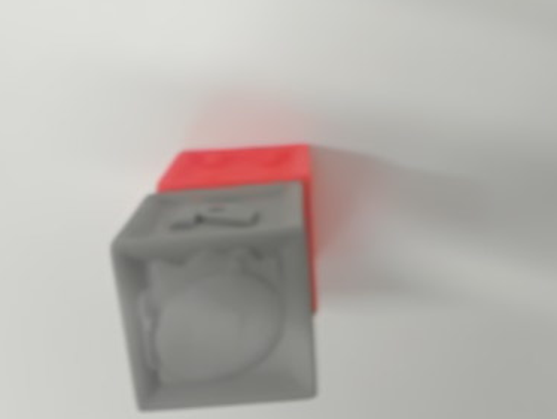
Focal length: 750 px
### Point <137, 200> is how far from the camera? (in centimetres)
31.6

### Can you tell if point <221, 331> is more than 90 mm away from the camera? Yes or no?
yes

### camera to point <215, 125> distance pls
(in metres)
0.307

